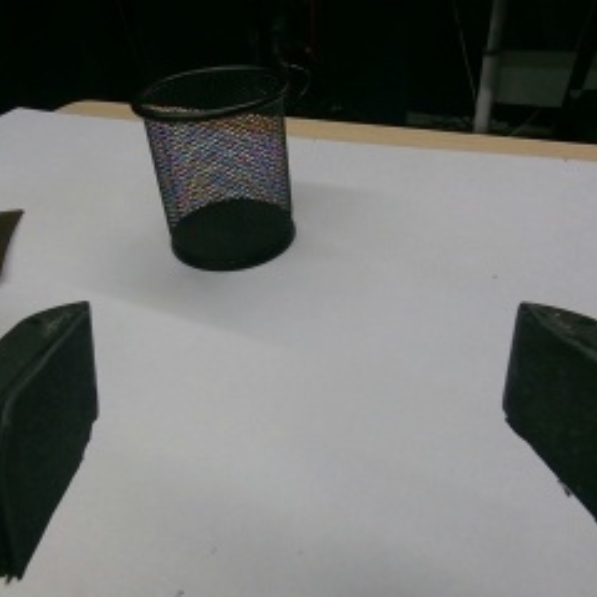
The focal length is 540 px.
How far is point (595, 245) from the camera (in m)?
0.31
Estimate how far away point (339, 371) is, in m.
0.26
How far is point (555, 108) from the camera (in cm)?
162.5
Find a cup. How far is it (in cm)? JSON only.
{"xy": [212, 143], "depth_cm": 28.3}
